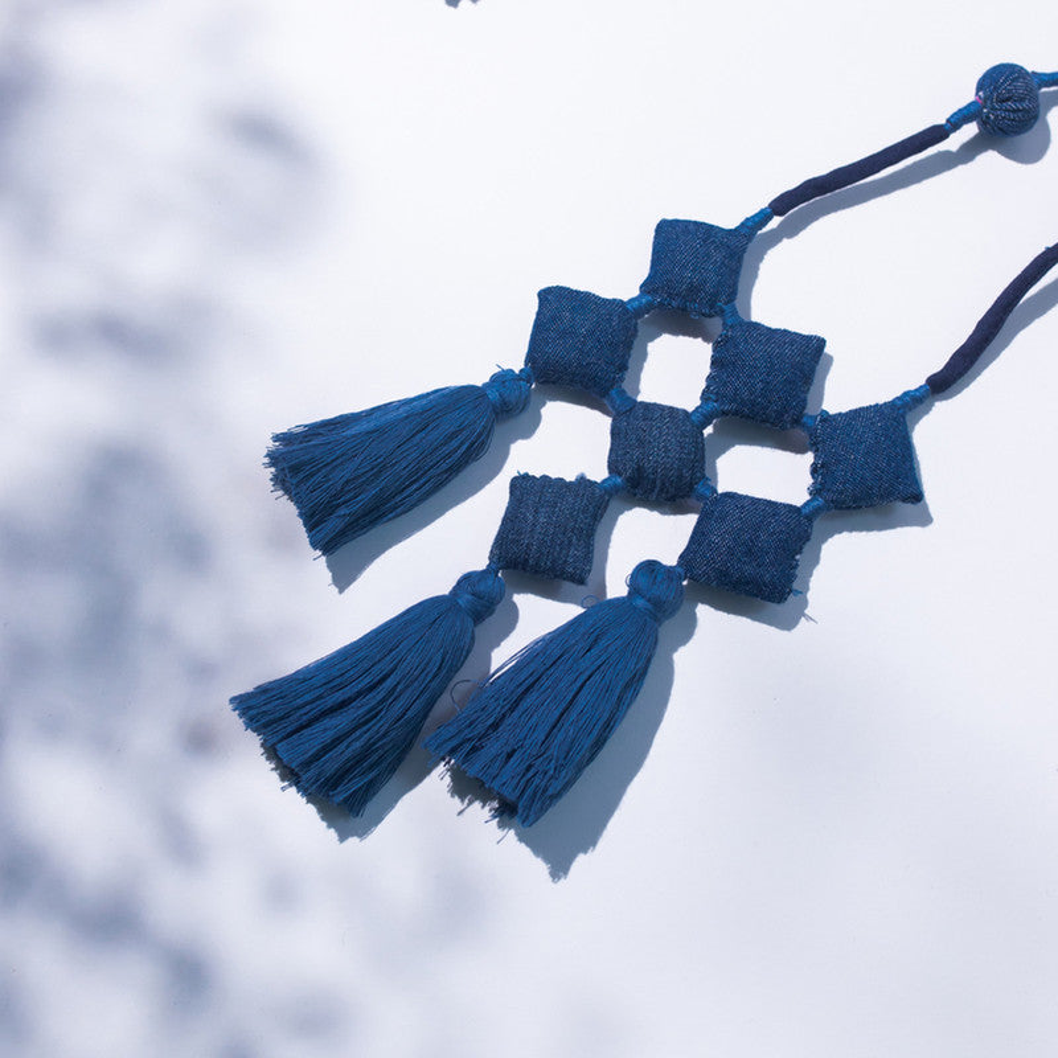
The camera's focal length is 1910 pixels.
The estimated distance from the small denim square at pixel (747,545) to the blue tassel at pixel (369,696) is 0.09 meters.
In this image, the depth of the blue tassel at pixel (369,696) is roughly 0.42 meters.
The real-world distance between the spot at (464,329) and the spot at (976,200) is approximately 0.13 meters.
